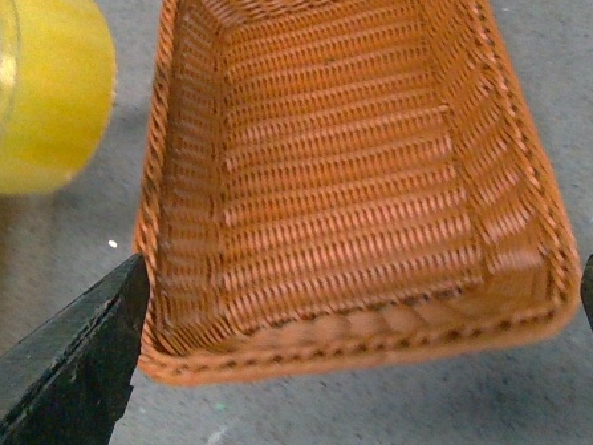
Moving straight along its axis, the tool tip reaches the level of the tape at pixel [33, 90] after 12.4 centimeters.
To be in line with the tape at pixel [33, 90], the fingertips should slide 12.3 centimeters left.
